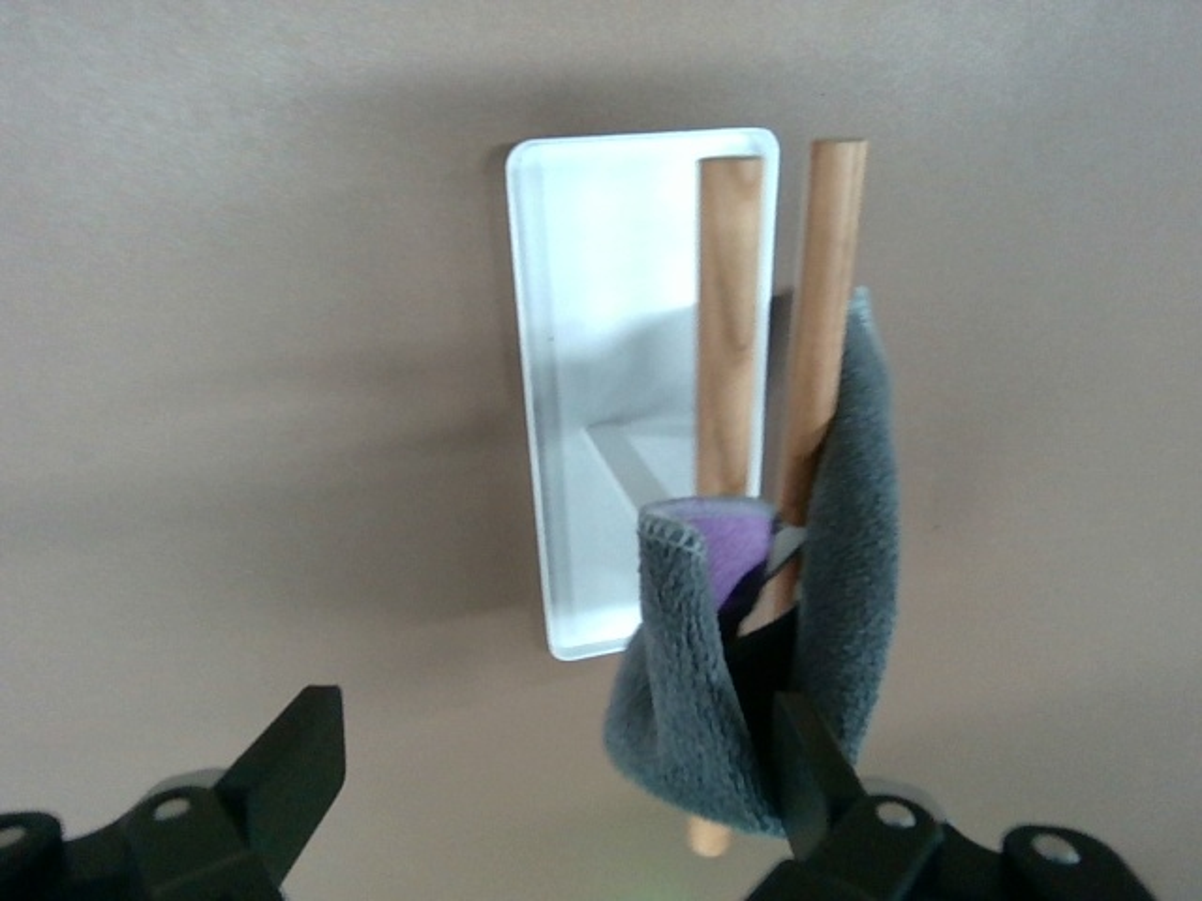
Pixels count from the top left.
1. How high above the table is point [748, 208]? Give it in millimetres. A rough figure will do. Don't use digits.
One hundred thirty-one millimetres
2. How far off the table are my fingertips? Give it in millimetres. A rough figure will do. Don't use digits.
One hundred seventy-one millimetres
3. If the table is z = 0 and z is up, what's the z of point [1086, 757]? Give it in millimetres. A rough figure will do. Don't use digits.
Zero millimetres
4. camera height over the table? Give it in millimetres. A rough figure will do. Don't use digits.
Two hundred ninety-two millimetres
